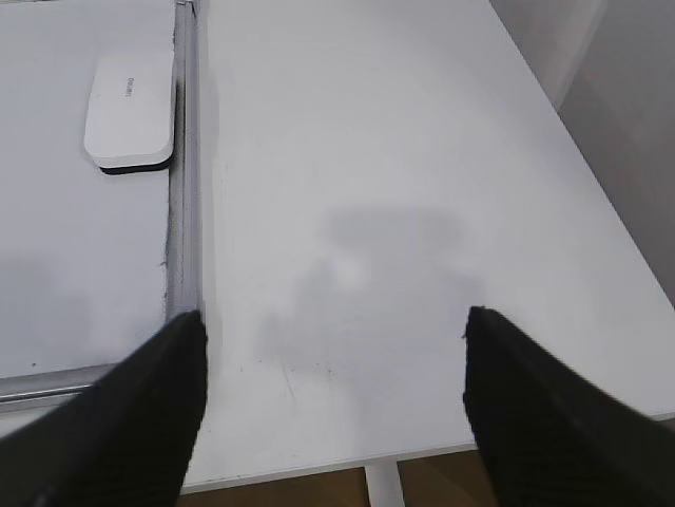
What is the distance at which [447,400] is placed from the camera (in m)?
0.310

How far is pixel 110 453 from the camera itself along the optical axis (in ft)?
0.234

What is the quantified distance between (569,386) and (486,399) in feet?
0.085

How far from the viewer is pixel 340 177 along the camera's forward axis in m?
0.411

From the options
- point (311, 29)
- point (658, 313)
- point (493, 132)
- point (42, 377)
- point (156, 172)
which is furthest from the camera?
point (311, 29)

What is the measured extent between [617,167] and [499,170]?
0.377 m

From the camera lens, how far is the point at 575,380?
8.4 cm

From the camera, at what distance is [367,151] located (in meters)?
0.430

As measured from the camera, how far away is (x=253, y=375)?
314mm

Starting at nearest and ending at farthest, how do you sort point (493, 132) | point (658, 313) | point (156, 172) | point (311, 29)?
point (658, 313)
point (156, 172)
point (493, 132)
point (311, 29)

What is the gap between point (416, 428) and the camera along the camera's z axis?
11.81 inches

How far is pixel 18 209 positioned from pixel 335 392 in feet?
0.855

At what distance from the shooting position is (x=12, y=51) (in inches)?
18.97

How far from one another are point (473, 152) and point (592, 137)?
40.8cm

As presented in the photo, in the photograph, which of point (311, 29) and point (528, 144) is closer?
point (528, 144)

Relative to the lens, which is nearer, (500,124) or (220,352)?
(220,352)

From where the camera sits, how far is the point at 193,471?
28.1 cm

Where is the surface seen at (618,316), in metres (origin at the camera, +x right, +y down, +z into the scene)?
(0.186, 0.055, 0.348)

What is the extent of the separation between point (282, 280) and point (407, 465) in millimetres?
139

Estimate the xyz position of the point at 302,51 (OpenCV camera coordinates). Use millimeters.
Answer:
(-37, -179, 508)

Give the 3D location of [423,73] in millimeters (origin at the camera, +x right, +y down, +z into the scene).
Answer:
(80, -153, 496)

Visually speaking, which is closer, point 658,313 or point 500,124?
point 658,313

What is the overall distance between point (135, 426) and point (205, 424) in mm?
235
